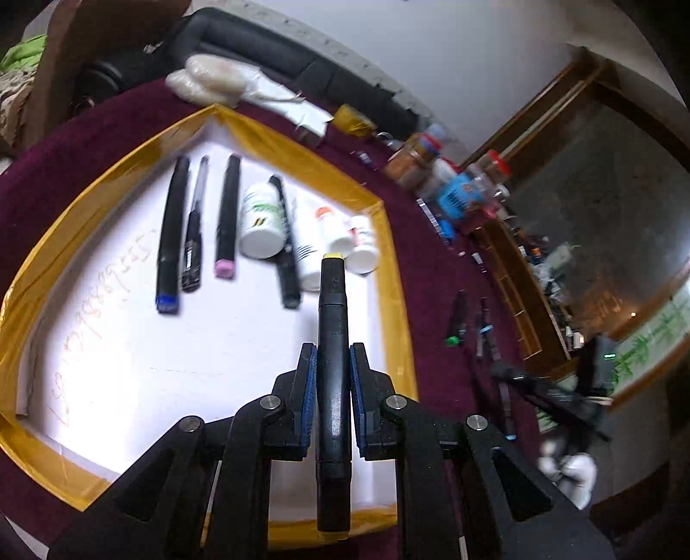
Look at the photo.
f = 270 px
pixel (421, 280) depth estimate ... 36 centimeters
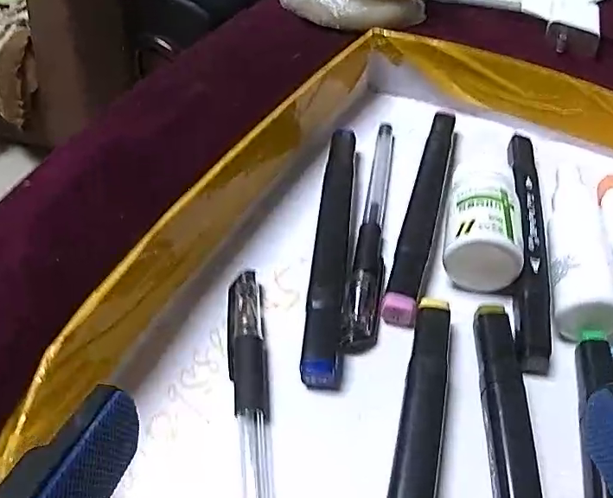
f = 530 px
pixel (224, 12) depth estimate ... 121 centimeters
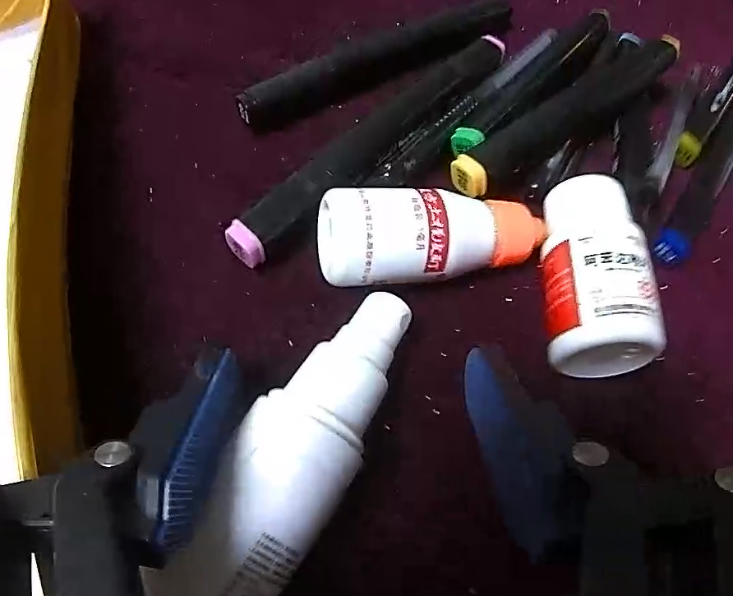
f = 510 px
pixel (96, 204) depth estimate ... 16 centimeters
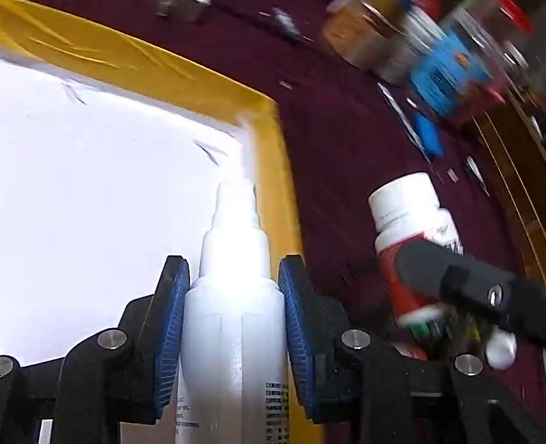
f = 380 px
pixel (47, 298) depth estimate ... 14 centimeters
